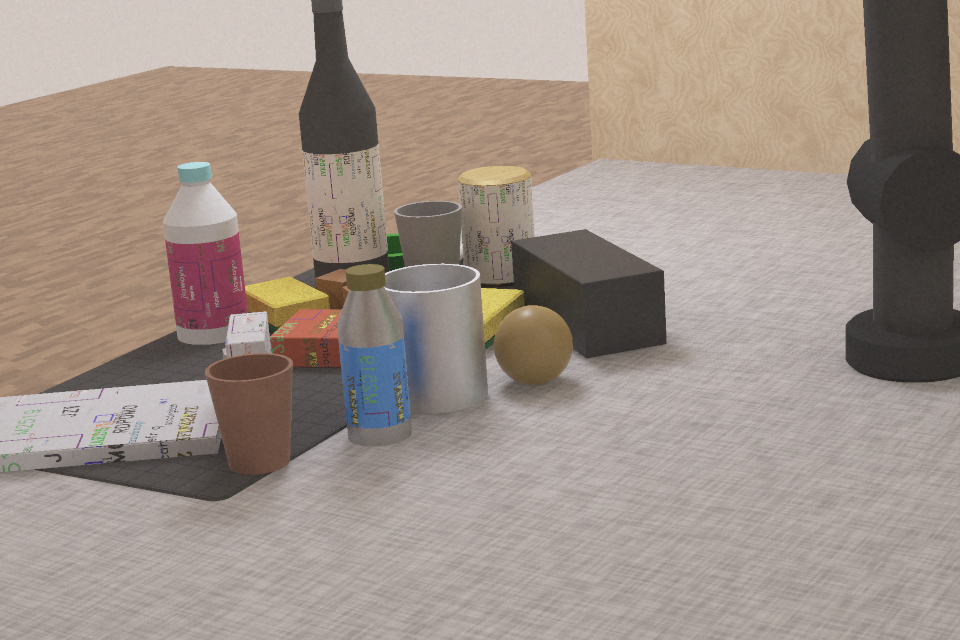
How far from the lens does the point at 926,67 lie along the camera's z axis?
1.351 meters

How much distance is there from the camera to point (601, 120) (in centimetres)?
230.0

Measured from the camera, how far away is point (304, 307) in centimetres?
165.3

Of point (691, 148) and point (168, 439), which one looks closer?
point (168, 439)

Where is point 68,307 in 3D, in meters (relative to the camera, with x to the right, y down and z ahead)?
(-0.962, -0.029, 4.065)

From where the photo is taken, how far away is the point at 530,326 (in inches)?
56.40

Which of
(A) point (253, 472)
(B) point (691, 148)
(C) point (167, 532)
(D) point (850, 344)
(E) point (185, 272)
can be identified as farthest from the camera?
(B) point (691, 148)

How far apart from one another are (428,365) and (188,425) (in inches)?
7.73

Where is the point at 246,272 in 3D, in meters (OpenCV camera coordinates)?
(-0.572, -0.116, 4.257)

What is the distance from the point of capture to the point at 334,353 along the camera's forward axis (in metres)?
1.534

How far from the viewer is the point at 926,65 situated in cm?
135.1

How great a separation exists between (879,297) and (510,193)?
43.1cm

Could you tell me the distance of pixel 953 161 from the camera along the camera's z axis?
1.361 meters

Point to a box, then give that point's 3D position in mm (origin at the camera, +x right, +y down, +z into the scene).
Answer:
(593, 290), at (98, -25, 1499)

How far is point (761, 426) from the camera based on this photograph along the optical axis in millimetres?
1338

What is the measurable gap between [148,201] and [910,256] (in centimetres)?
394.5

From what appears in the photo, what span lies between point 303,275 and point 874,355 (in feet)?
2.196

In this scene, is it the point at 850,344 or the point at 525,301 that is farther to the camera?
the point at 525,301
